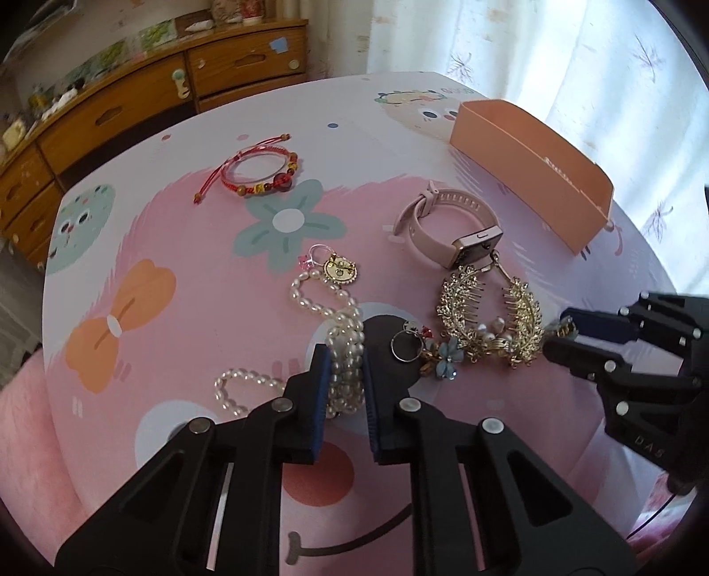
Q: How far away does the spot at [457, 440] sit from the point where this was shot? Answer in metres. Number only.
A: 0.063
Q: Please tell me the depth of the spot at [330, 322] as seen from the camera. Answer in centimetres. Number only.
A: 14.0
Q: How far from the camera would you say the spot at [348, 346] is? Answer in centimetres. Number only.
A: 12.4
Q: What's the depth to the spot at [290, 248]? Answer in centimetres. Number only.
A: 16.3
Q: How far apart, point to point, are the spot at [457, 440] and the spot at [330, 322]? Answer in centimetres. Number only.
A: 9.1
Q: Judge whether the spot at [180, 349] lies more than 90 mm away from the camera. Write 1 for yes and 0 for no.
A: 1
